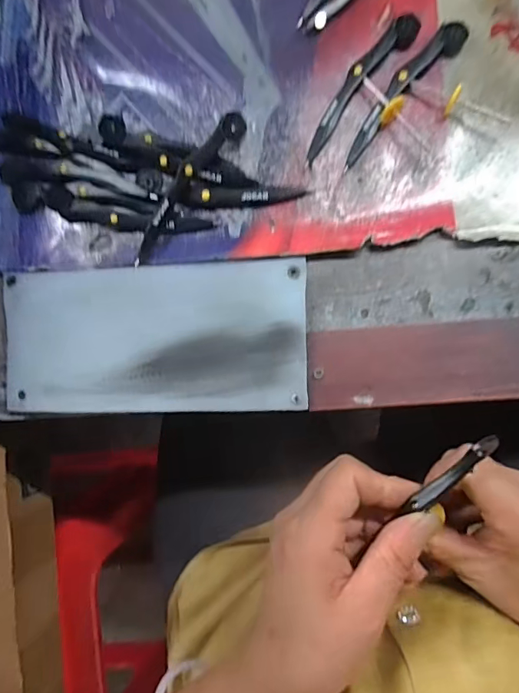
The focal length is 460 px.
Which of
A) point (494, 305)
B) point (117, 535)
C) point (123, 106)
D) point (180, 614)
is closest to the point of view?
point (494, 305)

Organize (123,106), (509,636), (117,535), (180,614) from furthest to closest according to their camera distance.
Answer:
(117,535) > (180,614) > (123,106) > (509,636)

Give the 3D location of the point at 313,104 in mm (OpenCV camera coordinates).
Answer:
(36, -159, 301)

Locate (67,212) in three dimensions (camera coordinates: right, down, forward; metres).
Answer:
(-0.130, -0.091, 0.309)

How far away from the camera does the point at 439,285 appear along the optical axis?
0.946ft

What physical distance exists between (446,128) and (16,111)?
0.293 metres

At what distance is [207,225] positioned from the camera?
30.3 centimetres

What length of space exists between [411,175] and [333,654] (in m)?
0.269

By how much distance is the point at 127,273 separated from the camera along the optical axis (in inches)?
11.87

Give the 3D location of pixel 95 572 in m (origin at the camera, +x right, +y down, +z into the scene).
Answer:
(-0.190, 0.261, 0.528)

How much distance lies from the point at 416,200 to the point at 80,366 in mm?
242

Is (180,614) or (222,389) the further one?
(180,614)

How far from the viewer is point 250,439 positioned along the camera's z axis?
0.486 m

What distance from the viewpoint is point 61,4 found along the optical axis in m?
0.326

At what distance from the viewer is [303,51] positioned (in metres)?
0.304

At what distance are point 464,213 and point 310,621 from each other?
246mm

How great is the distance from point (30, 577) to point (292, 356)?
0.308 m

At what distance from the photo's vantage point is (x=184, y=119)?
1.025 ft

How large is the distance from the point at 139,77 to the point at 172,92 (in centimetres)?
2.7

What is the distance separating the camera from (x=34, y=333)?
30.3cm

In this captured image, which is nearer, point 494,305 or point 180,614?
point 494,305

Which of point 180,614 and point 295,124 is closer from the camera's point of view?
point 295,124

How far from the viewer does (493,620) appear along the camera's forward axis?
0.246 metres
